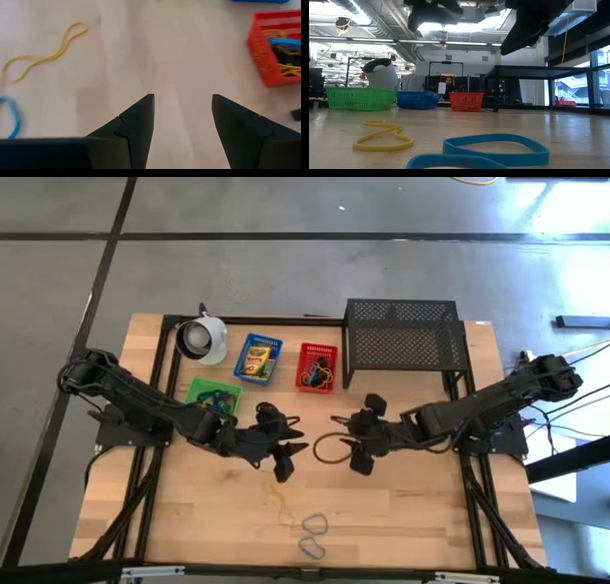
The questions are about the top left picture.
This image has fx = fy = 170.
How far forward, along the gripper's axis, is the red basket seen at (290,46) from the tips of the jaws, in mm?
152 millimeters
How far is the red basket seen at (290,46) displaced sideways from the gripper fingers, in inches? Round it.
7 inches right
